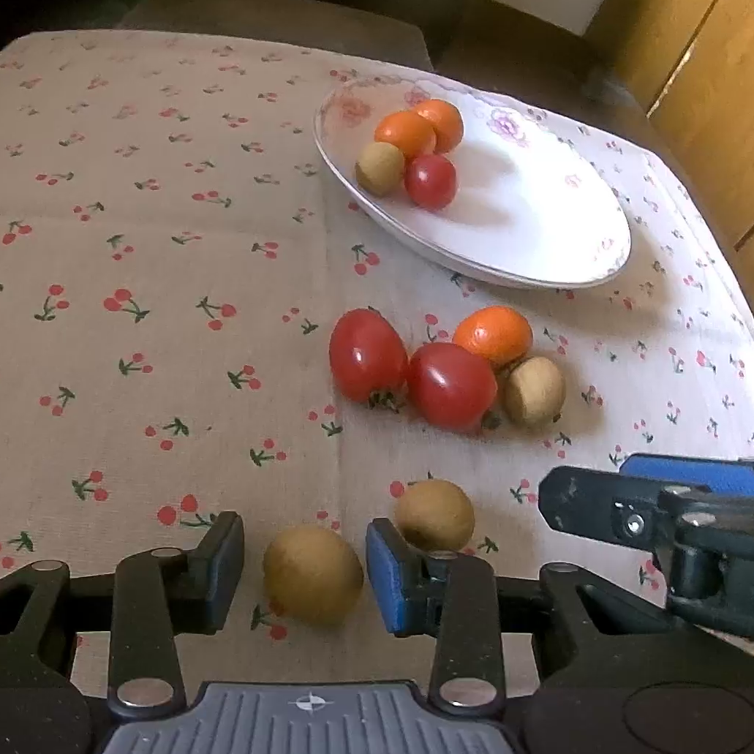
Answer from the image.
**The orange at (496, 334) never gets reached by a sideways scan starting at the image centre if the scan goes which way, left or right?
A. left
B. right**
A.

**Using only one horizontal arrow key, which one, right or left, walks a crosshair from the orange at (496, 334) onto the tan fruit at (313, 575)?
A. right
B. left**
B.

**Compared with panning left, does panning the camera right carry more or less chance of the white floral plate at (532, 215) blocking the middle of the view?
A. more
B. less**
A.

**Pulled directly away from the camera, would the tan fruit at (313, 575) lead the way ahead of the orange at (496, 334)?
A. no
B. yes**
A.

